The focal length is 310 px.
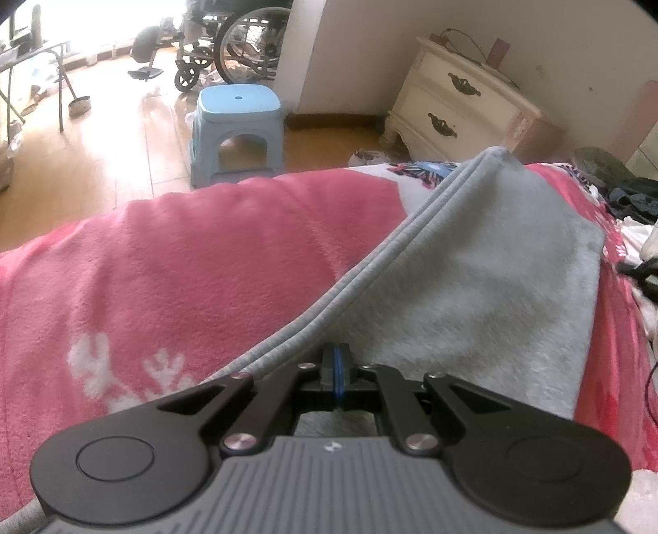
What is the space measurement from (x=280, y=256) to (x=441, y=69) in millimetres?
1094

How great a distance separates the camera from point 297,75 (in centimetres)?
104.3

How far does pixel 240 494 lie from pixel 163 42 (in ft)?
5.835

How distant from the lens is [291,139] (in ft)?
3.736

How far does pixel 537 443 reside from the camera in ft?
0.161

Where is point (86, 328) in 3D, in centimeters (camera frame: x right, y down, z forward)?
(-12.6, 2.5, 11.8)

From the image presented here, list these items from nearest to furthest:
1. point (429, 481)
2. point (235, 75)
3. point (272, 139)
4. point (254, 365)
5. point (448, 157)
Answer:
point (429, 481) → point (254, 365) → point (272, 139) → point (448, 157) → point (235, 75)

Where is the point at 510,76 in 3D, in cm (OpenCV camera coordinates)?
(73.5, -83.3, 89.1)

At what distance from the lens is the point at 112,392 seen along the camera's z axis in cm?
10.7

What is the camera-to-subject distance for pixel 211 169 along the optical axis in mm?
814

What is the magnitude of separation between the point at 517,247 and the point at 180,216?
11.32 inches

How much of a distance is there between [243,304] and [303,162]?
1011mm

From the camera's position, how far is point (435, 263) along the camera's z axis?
20.6cm

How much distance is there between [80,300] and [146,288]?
0.042m

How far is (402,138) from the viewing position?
1.166 meters

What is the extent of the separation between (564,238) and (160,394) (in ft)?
1.415

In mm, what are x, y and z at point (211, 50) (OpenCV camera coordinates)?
(-622, -1184, 1168)

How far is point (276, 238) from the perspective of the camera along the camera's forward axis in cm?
18.6

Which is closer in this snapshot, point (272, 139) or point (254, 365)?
point (254, 365)

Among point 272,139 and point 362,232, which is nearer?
point 362,232

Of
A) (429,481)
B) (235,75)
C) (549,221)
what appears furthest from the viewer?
(235,75)

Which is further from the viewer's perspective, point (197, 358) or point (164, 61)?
point (164, 61)

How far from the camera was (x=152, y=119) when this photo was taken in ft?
3.500
